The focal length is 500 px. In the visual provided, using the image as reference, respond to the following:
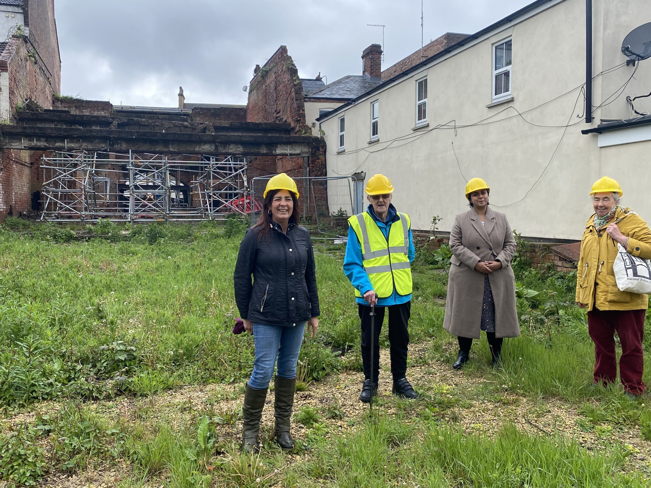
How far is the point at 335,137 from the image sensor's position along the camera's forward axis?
74.9ft

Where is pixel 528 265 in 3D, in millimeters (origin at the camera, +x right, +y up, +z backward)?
(4079, -439, -10199)

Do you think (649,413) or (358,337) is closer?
(649,413)

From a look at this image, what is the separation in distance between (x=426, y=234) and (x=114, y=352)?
1084 centimetres

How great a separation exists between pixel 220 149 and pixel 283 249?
1861 cm

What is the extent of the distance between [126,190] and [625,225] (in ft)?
91.2

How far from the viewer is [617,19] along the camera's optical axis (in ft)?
30.0

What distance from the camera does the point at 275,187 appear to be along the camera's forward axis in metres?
3.60

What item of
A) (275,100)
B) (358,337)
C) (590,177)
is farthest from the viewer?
(275,100)

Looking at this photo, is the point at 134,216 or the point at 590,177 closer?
the point at 590,177

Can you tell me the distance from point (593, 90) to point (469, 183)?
574cm

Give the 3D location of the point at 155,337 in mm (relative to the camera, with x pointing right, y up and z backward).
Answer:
(-1974, -1088, -5705)

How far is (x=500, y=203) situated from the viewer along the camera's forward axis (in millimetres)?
11366

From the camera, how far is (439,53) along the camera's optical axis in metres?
13.7

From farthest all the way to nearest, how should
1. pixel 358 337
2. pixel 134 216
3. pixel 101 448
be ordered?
pixel 134 216
pixel 358 337
pixel 101 448

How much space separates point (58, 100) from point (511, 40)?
84.8 feet

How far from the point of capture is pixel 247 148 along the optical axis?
21846 mm

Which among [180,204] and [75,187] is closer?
[75,187]

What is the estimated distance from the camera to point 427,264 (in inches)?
488

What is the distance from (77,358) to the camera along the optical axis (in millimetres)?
5116

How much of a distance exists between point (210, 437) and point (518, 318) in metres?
4.20

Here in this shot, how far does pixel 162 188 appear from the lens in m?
24.1

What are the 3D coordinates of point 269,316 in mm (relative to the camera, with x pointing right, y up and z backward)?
(-397, -507, -3483)
